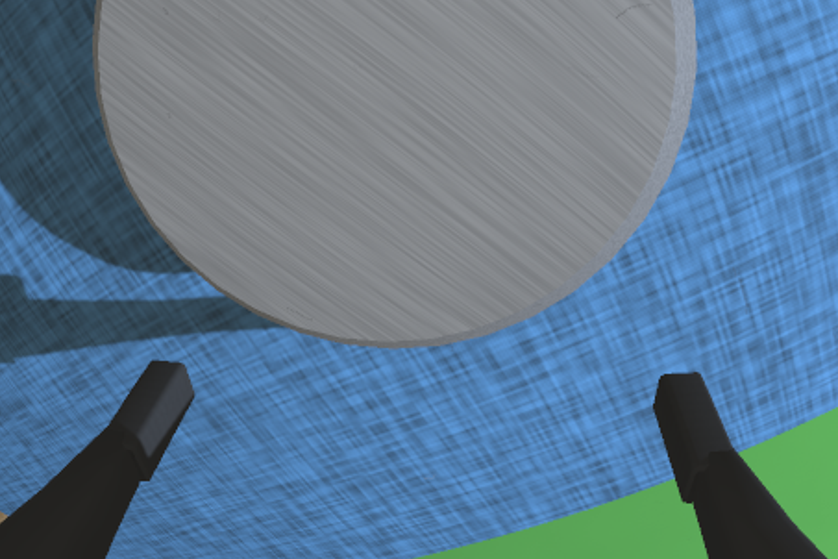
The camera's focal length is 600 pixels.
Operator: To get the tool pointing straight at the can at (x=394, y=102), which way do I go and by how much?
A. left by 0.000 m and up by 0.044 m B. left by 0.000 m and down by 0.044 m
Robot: A.
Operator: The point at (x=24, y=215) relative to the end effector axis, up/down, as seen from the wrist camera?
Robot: Up by 0.013 m
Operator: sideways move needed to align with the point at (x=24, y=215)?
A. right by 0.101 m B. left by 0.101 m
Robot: B.
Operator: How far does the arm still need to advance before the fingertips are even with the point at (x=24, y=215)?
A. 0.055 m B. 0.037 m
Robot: B.
